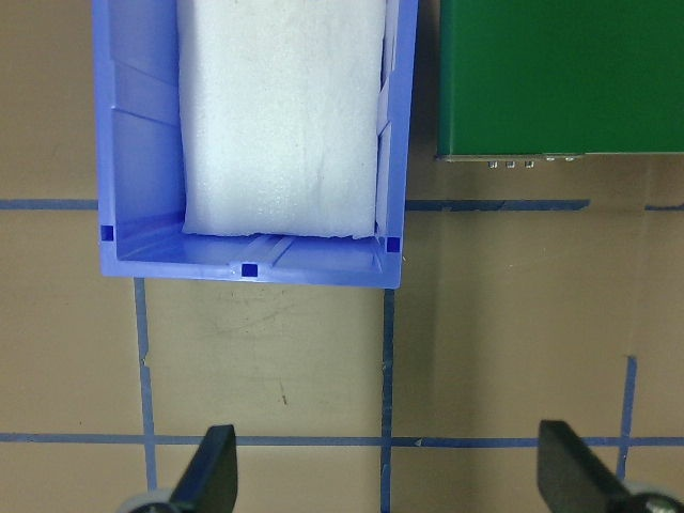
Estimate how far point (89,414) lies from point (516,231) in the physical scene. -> about 458 millimetres
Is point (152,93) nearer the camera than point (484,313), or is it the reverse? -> point (152,93)
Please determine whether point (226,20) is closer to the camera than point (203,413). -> yes
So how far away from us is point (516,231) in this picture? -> about 464 millimetres
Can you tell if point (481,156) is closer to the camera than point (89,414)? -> yes
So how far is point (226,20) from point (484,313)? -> about 346 millimetres
